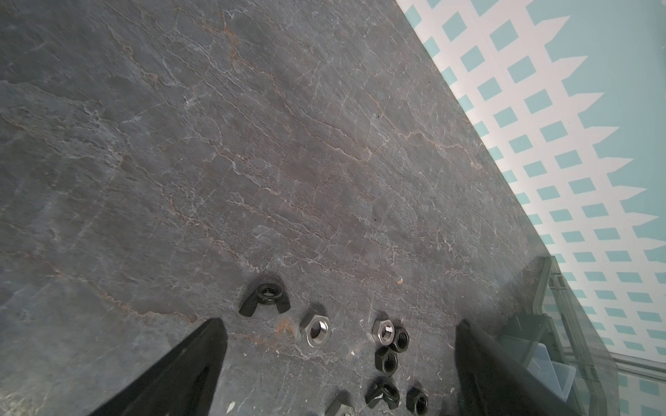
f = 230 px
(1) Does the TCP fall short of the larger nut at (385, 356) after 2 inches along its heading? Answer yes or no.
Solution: yes
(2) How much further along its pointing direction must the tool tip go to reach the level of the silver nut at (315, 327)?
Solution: approx. 0.075 meters
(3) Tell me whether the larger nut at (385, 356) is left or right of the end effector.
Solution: right
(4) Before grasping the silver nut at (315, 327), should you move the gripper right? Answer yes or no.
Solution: no
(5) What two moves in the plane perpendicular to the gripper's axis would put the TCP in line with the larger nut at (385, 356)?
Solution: right 0.047 meters; down 0.139 meters
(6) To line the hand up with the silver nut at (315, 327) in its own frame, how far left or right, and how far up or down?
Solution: left 0.018 meters; down 0.098 meters
